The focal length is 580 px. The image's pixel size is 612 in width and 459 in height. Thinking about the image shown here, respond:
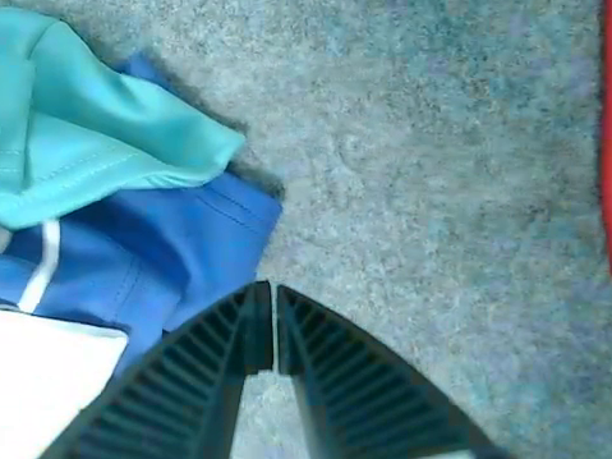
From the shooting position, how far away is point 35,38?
0.23m

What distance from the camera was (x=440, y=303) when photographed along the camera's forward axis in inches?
10.06

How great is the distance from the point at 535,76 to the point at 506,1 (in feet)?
0.11

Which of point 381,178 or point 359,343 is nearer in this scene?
point 359,343

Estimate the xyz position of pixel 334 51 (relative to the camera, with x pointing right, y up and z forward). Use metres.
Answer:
(0.012, 0.076, 0.242)

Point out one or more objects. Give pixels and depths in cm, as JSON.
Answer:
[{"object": "teal shirt", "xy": [50, 124], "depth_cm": 21.4}, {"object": "blue shirt", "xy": [139, 252], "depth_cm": 23.1}]

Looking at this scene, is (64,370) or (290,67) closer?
(64,370)

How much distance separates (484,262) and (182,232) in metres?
0.13

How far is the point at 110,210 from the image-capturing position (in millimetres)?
237

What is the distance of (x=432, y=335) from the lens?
0.26 metres

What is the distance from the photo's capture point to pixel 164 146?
9.22 inches

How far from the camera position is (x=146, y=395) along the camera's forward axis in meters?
0.10

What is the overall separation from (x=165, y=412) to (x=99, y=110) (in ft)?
0.55

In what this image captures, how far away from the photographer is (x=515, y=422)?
0.858ft

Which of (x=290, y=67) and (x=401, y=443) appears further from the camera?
(x=290, y=67)

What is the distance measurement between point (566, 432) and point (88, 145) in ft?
0.77

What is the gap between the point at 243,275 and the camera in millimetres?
240

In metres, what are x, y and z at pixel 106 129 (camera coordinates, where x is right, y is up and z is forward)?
(-0.080, 0.040, 0.229)
